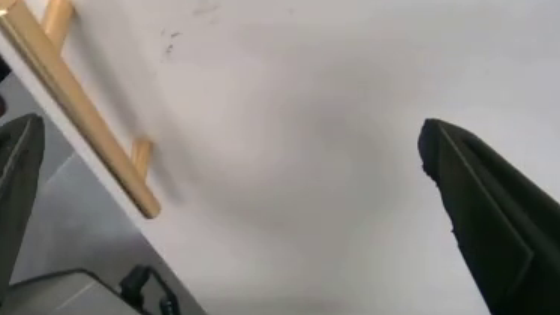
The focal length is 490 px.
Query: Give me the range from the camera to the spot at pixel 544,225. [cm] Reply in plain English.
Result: Close to 9.4 cm.
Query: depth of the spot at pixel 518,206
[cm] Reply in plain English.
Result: About 9.8 cm from the camera.
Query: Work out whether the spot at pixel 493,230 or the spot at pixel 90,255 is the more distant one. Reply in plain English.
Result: Farther: the spot at pixel 90,255
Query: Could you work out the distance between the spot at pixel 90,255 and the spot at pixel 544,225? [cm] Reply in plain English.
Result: That's roughly 83.3 cm.
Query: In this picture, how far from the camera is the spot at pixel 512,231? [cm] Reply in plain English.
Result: Depth: 9.4 cm.
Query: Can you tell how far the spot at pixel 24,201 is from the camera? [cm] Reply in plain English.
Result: Roughly 9.9 cm.
